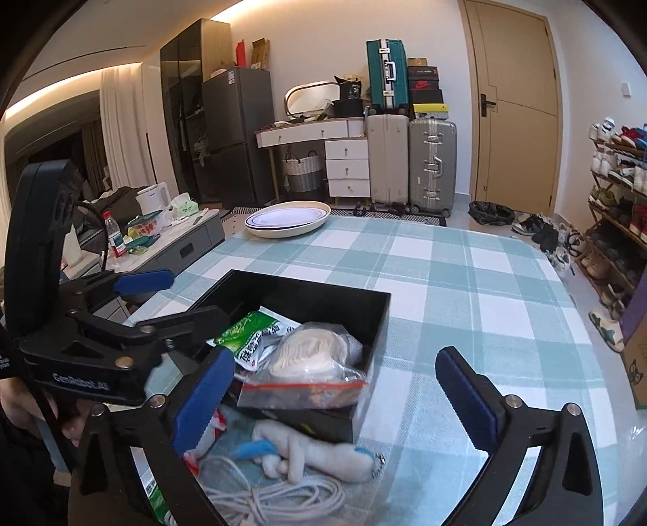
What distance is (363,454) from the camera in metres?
0.13

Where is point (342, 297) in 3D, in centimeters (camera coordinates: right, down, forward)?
(0.6, 1.5, 22.5)

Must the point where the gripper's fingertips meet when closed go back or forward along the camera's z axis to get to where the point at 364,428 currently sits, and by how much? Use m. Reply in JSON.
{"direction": "forward", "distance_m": 0.050}

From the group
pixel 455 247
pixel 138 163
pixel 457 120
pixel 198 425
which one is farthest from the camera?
pixel 138 163

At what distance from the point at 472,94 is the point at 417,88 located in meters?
0.58

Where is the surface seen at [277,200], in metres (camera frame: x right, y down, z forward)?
(-0.573, -0.777, 2.294)

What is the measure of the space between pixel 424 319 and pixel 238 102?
7.640 ft

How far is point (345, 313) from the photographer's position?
0.23m

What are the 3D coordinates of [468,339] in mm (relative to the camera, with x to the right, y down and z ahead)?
(149, 66, 246)

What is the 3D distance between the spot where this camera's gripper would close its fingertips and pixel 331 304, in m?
0.10

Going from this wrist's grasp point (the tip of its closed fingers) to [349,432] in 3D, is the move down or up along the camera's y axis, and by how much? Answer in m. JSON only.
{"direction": "down", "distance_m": 0.056}

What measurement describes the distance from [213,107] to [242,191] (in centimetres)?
94.8

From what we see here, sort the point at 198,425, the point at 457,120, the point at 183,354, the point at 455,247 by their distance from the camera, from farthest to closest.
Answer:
the point at 457,120 > the point at 455,247 > the point at 183,354 > the point at 198,425

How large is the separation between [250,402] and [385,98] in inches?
75.37

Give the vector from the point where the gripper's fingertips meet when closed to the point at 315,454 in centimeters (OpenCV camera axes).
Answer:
(-1.5, 7.9, 0.7)

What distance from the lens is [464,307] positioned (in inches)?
11.46

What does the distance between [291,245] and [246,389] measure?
0.36 meters

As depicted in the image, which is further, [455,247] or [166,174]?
[166,174]

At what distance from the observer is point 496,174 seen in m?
1.74

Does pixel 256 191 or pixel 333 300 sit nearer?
pixel 333 300

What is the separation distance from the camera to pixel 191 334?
0.352ft

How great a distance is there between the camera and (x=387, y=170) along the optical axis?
169.5 centimetres

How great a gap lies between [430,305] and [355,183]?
1.74 meters

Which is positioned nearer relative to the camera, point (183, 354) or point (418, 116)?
point (183, 354)

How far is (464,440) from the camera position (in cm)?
15.4

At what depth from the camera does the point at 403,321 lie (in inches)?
11.11

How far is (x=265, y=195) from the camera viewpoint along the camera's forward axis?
2262 mm
